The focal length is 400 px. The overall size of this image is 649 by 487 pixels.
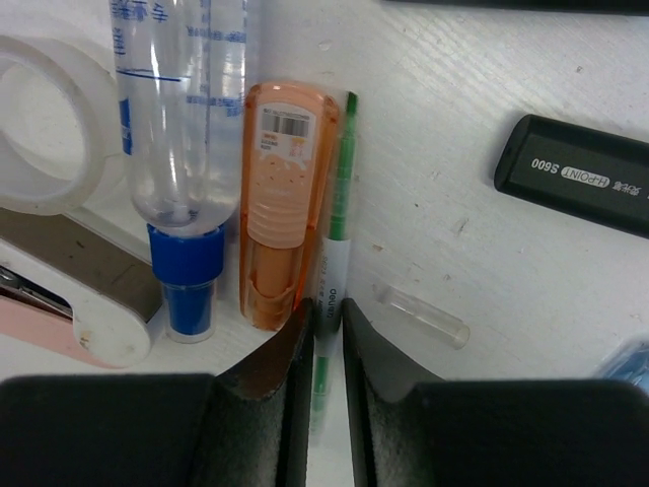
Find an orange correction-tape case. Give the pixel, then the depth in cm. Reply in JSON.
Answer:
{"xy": [282, 193], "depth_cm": 12.1}

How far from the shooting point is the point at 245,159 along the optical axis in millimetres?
117

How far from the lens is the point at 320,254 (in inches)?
5.43

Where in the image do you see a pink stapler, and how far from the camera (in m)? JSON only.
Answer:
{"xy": [61, 304], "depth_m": 0.131}

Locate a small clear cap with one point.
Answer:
[426,315]

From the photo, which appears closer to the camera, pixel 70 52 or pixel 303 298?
pixel 70 52

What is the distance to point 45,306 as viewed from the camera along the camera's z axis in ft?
0.43

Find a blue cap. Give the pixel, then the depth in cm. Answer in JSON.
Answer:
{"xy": [188, 256], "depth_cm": 11.7}

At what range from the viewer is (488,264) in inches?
5.57

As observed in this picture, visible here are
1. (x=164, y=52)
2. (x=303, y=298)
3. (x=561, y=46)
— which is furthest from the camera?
(x=303, y=298)

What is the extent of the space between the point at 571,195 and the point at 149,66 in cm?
11.9

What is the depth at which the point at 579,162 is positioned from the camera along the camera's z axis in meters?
0.11

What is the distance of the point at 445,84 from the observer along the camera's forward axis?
0.384 feet

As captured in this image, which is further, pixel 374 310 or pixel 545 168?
pixel 374 310

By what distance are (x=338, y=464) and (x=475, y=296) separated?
0.11m

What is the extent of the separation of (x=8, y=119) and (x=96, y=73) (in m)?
0.04

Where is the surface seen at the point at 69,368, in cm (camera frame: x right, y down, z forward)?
(-11.3, 5.1, 17.0)

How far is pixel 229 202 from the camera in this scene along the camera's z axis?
115mm

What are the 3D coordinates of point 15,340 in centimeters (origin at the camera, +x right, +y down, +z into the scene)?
(-13.2, 3.8, 16.4)

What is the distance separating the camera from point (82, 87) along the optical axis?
0.353 feet

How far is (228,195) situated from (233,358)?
7.9 cm

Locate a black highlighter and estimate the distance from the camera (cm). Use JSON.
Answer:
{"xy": [578, 188], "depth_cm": 11.6}

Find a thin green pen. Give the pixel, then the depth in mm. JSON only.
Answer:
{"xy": [340, 193], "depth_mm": 128}
